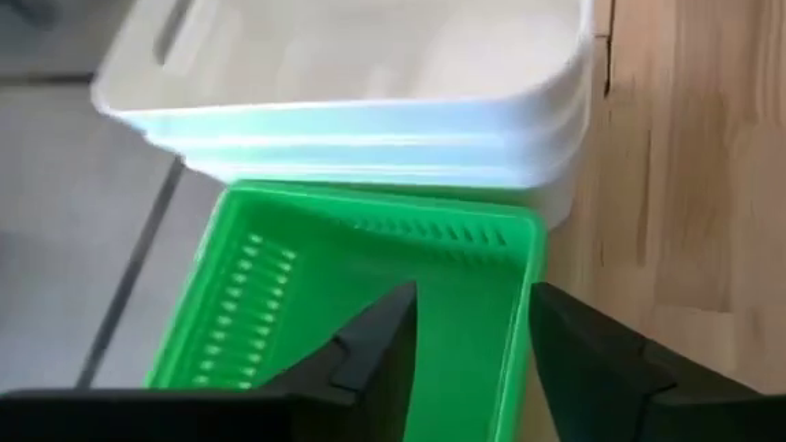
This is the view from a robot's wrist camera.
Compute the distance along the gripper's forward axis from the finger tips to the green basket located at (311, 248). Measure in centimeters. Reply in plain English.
I'd say 15.2 cm.
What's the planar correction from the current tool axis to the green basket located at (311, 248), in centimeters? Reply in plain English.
The gripper should go 9.0 cm to the left and 4.9 cm down.
